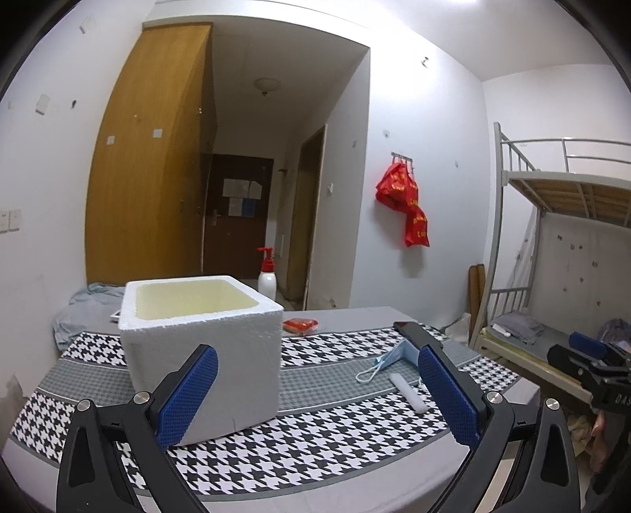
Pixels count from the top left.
viewer distance to the spot at pixel (161, 270): 1.38 m
viewer distance to the spot at pixel (465, 134): 1.76 m
viewer distance to the spot at pixel (174, 156): 1.32 m
viewer distance to the spot at pixel (318, 221): 2.26 m
viewer distance to the spot at pixel (202, 197): 3.16 m
viewer distance to the spot at pixel (355, 178): 1.61 m
estimated 3D distance, the spot at pixel (318, 221) to the spot at pixel (465, 134): 1.75 m
